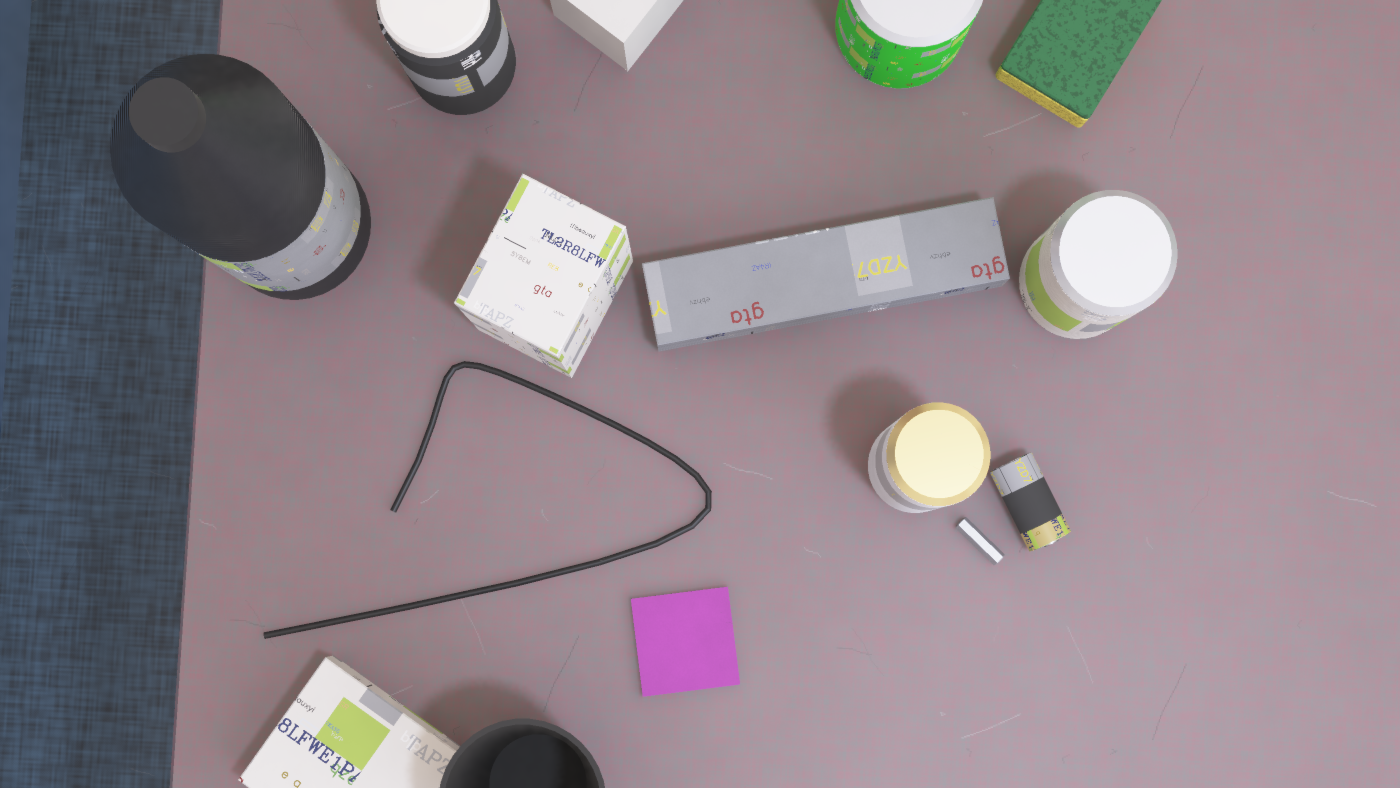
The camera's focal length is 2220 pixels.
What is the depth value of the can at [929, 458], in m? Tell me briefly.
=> I'd estimate 1.13 meters.
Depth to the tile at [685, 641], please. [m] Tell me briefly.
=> 1.25 meters.
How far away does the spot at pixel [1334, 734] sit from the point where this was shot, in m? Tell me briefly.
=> Around 1.25 meters.
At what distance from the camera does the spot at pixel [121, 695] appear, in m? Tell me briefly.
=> About 1.89 meters from the camera.
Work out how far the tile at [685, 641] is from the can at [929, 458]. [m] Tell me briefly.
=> approx 0.20 meters
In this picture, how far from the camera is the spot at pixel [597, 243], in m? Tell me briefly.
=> The depth is 1.14 meters.
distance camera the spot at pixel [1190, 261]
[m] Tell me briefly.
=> About 1.27 meters.
